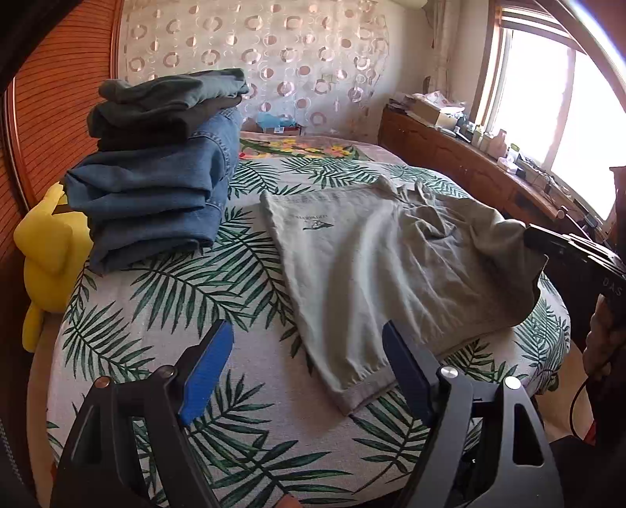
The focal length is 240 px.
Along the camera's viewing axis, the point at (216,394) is 5.4 in out.
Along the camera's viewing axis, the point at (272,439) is 4.7 in out.
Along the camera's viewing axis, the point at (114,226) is 6.4 in out.
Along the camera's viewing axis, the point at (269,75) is 62.0 in out.
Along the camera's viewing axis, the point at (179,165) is 6.9 in out.
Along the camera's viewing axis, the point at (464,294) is 8.5 in out.
